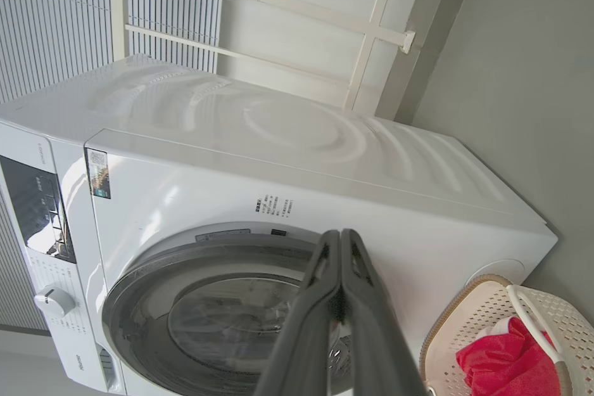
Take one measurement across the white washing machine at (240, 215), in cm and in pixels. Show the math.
Actual size ≈ 89.3 cm
Opposite edges: (30, 276), (466, 150)
Size in the image = √((466 − 30)² + (276 − 150)²) = 454 px
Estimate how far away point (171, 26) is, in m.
1.12
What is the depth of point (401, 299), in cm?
54.8
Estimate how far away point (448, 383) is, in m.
0.60
